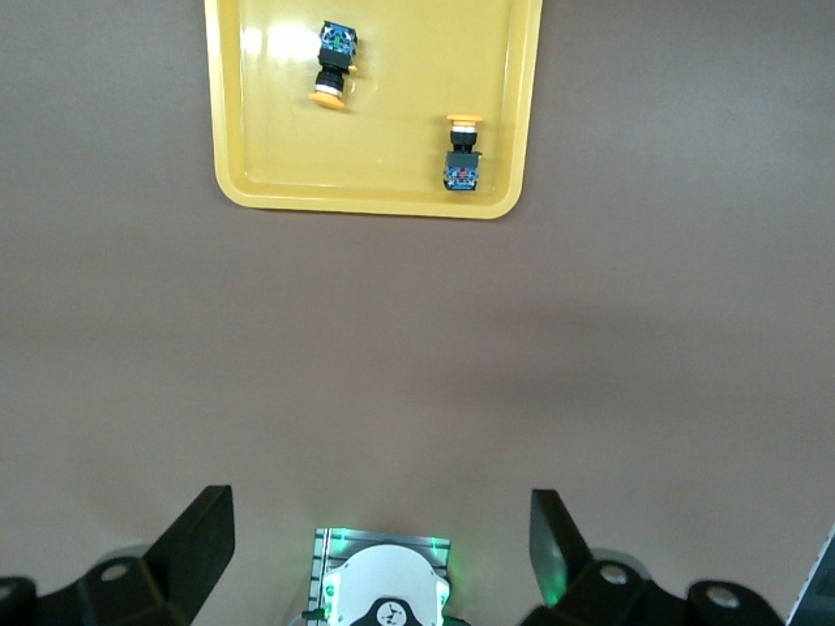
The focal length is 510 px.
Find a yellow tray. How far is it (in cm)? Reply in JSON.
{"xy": [392, 129], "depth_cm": 56.1}
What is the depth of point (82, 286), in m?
0.598
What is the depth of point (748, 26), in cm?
54.3
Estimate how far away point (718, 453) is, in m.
0.702
